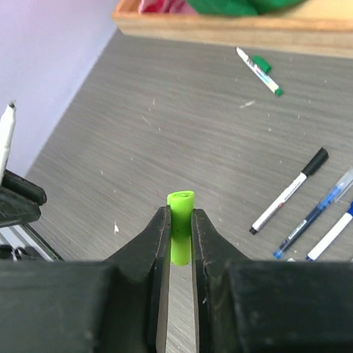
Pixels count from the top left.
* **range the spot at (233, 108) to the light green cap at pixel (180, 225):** 35 cm
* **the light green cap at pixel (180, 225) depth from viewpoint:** 14 cm
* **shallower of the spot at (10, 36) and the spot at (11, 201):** the spot at (11, 201)
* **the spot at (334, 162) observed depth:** 35 cm
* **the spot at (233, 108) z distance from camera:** 46 cm
